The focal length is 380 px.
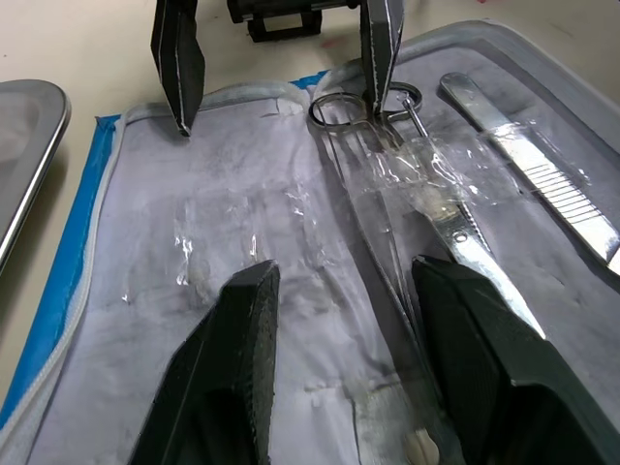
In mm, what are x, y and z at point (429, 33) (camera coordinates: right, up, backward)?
(50, 84, -160)

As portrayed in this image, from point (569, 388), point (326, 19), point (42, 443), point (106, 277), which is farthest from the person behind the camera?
point (326, 19)

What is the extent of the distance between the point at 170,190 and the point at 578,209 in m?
0.124

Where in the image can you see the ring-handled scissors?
[393, 166]

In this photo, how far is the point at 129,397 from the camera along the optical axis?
0.291 ft

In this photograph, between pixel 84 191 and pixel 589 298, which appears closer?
pixel 589 298

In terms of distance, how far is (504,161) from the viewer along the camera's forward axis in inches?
4.60

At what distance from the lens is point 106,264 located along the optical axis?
113mm

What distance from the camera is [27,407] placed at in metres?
0.087

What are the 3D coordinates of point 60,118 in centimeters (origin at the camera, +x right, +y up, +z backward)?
(-10.1, 4.6, -15.3)

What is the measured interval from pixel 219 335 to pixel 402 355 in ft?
0.149

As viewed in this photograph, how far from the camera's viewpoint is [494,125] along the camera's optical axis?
12.6 cm

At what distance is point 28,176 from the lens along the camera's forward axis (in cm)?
13.1

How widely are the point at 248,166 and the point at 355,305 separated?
65mm

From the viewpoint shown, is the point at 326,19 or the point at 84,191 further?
the point at 326,19

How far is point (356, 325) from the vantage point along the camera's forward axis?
0.095 meters

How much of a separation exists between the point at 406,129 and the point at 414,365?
8.3 centimetres

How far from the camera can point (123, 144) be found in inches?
5.95
